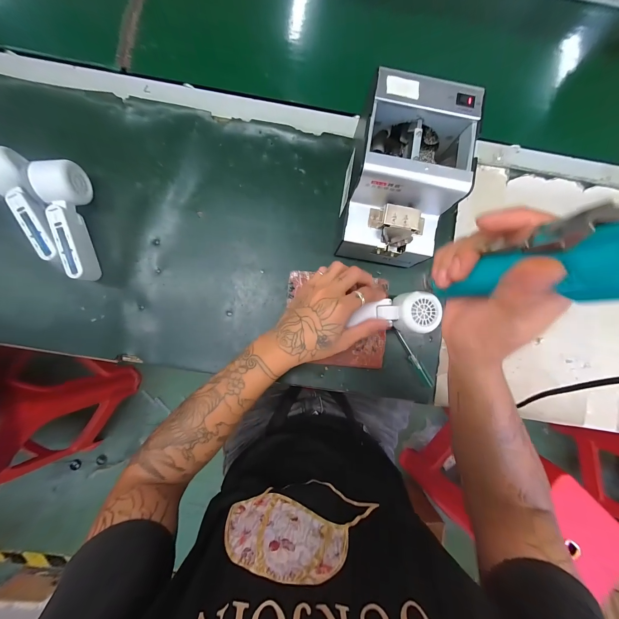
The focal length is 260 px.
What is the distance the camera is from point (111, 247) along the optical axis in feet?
1.338

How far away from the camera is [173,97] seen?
42.5 cm

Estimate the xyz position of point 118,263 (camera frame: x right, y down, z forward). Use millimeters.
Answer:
(-294, -71, 407)

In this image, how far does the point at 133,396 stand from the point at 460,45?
1.712 meters

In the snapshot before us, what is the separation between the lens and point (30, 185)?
0.361m

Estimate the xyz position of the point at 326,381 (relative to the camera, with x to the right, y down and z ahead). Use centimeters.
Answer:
(2.7, 11.2, 41.2)

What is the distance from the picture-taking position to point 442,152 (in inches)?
13.64

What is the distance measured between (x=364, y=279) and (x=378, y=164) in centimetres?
13.0

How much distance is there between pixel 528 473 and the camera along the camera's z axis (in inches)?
11.35

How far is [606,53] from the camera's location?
2.226 ft

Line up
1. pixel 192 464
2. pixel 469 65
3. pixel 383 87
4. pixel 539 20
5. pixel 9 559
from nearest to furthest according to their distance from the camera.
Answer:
1. pixel 383 87
2. pixel 192 464
3. pixel 539 20
4. pixel 469 65
5. pixel 9 559

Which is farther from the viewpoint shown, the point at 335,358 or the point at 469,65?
the point at 469,65

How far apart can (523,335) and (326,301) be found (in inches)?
7.14

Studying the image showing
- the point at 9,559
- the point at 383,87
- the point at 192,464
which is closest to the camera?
the point at 383,87

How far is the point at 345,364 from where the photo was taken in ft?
1.231

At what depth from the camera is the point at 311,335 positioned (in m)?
0.310

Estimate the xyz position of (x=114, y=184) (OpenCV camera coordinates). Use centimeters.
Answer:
(-30.0, -19.3, 40.8)

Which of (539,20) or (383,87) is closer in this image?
(383,87)

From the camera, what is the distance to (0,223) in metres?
0.464

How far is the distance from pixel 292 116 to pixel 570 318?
565mm

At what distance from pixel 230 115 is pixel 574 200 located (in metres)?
0.599

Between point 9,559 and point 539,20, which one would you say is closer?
point 539,20

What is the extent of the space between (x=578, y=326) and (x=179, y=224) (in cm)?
66.8
